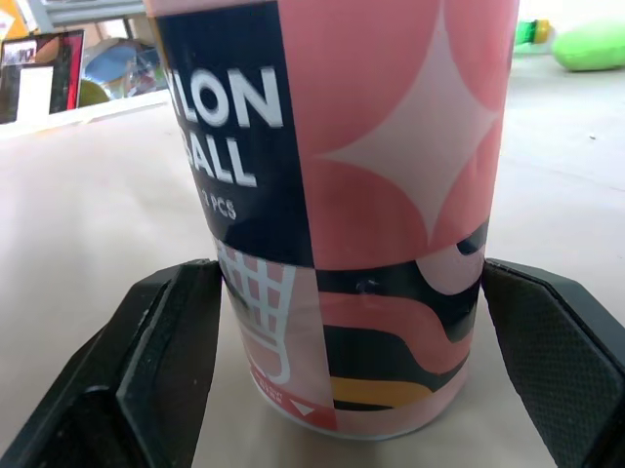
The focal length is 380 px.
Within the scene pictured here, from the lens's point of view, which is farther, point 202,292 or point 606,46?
point 606,46

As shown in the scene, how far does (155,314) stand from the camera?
6.6 cm

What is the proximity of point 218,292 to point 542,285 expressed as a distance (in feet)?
0.238

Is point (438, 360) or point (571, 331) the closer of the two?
point (571, 331)

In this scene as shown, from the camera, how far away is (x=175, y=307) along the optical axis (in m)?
0.069

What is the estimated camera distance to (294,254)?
68 millimetres

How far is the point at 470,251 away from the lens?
77 millimetres

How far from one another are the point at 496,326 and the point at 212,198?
7.2 centimetres

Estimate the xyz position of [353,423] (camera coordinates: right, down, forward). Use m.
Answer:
(0.009, 0.045, 0.090)

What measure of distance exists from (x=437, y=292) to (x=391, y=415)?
0.034m

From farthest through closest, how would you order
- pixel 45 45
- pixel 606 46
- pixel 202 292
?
pixel 45 45 → pixel 606 46 → pixel 202 292

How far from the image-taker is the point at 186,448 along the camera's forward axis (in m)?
0.070

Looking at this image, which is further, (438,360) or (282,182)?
(438,360)

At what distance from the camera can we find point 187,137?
0.240 feet

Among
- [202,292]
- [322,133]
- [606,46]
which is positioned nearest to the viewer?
[322,133]

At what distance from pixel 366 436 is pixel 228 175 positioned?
7.0 cm

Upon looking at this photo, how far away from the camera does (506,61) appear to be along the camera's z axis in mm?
64

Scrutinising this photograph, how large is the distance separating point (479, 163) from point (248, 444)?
0.088m

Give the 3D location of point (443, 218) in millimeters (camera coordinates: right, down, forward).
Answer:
(23, -3, 68)

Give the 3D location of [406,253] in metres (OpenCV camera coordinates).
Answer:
(0.016, 0.003, 0.068)

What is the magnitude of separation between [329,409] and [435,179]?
0.059 m

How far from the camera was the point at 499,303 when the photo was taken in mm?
89

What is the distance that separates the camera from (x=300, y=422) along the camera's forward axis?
100 millimetres
